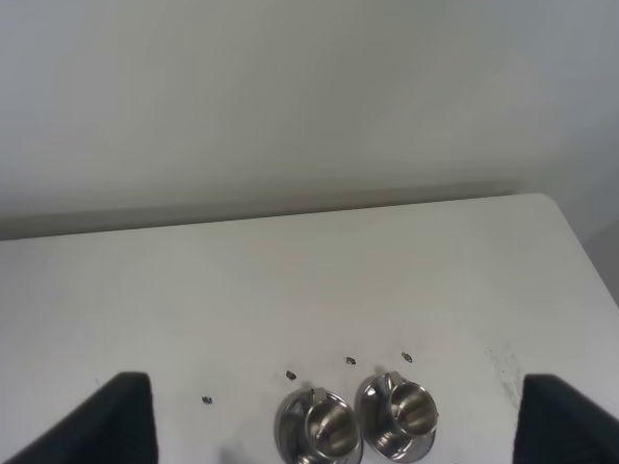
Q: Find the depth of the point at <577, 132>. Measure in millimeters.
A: That's 970 mm.
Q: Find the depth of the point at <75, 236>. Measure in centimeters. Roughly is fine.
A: Roughly 65 cm from the viewpoint.
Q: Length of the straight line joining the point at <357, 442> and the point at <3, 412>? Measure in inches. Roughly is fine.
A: roughly 12 in
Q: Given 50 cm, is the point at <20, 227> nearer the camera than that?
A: No
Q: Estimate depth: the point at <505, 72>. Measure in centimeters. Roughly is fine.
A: Close to 76 cm.
